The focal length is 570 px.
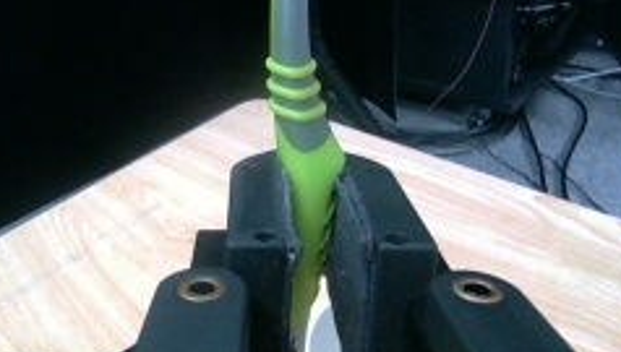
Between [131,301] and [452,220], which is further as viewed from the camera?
[452,220]

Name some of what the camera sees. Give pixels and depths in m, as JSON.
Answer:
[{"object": "toothbrush", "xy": [298, 100], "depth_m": 0.094}]

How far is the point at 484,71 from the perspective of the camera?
158.5cm

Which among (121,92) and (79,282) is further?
(121,92)

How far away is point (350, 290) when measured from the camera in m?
0.087

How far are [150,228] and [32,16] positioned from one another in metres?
0.614

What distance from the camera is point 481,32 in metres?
1.509

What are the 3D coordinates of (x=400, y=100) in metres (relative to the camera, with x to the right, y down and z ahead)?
(0.271, -0.233, 1.783)

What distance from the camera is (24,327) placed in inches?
14.48

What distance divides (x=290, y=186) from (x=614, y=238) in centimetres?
36.7

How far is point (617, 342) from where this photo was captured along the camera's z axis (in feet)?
1.082

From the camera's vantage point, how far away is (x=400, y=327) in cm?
8.0

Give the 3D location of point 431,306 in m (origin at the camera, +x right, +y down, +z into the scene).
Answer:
(0.015, 0.016, 0.073)

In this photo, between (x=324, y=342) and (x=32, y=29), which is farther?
(x=32, y=29)

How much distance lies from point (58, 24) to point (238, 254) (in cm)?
96.9

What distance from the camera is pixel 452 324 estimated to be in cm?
6.7

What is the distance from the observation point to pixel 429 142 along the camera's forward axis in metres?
1.673

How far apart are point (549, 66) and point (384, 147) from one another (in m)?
1.419
